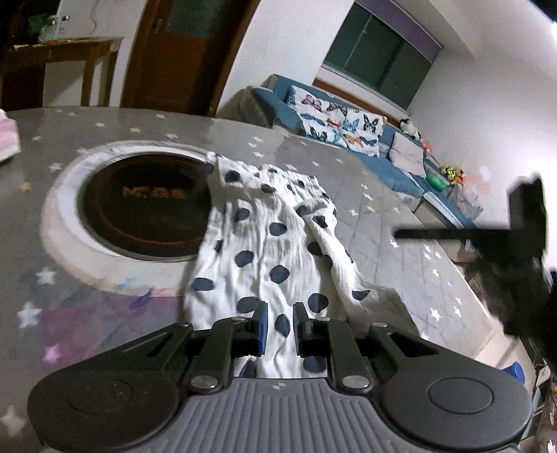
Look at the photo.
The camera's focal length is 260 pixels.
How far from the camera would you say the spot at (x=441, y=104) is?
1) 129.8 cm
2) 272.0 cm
2)
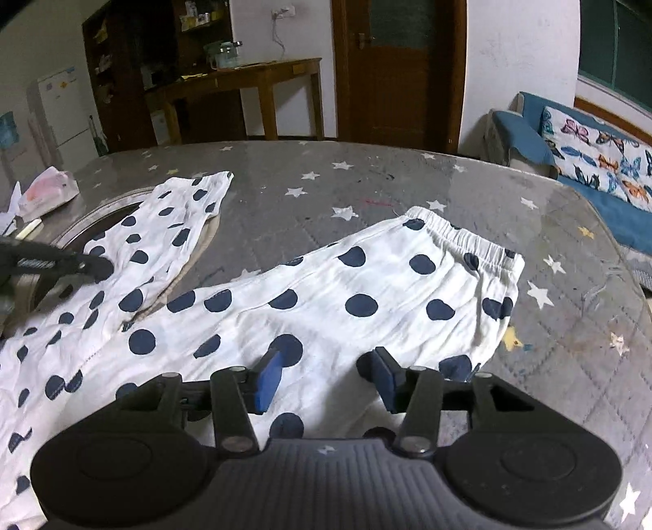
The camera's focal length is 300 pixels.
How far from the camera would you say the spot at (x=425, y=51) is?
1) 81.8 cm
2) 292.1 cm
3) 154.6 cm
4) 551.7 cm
3)
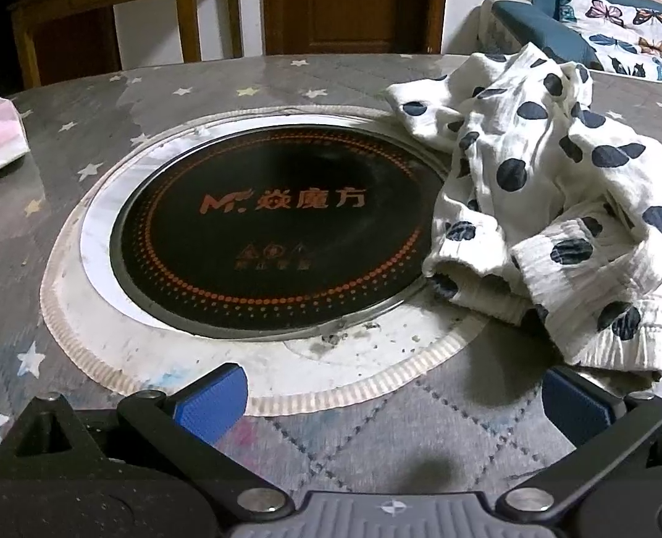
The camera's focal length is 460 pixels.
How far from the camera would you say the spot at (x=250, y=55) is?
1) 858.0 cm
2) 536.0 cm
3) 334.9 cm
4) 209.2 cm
4)
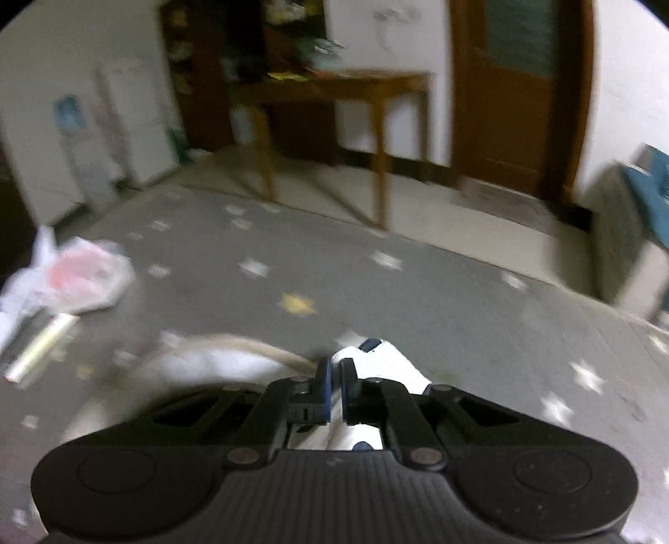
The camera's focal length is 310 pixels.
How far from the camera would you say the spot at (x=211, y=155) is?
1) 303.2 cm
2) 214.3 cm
1)
